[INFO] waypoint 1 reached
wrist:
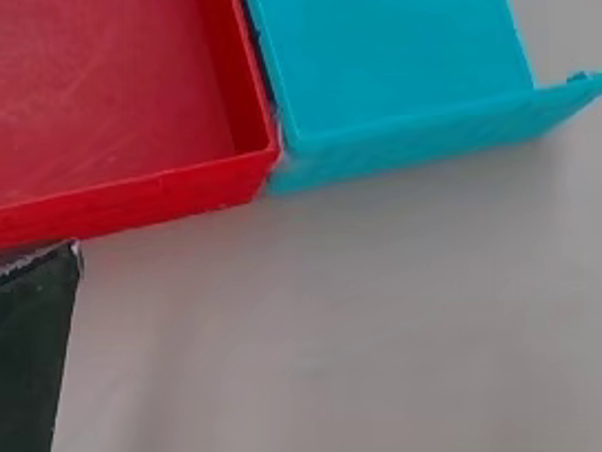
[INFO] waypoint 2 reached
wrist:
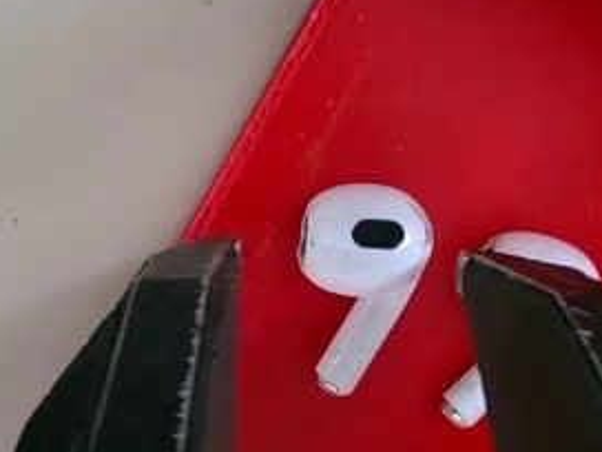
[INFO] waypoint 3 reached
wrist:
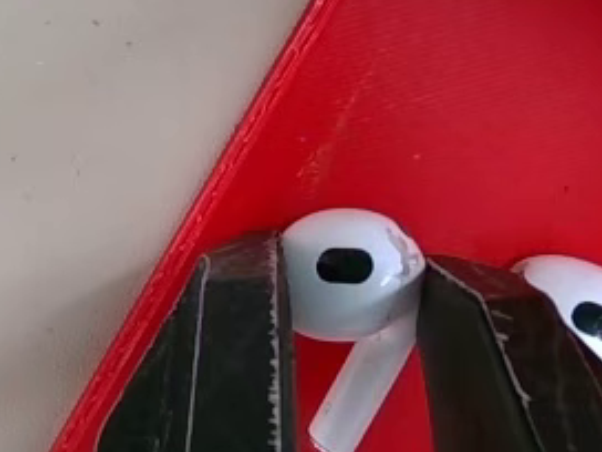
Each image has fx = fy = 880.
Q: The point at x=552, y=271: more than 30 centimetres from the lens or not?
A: nope
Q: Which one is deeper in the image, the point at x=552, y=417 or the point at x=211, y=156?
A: The more distant is the point at x=211, y=156.
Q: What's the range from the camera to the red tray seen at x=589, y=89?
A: Around 10.5 centimetres.
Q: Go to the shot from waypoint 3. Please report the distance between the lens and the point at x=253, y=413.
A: 6.6 centimetres or so.
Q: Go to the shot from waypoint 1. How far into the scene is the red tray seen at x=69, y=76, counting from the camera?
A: 18.7 centimetres from the camera.
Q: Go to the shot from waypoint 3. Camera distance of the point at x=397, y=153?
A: I'd estimate 10.5 centimetres.
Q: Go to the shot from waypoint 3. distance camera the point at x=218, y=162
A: Around 10.2 centimetres.
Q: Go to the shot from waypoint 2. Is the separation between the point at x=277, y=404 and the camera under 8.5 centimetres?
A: nope
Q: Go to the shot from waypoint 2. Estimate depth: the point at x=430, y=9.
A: 11.4 centimetres or so.
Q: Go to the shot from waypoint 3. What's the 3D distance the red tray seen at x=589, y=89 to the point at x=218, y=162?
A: It's about 4.5 centimetres.
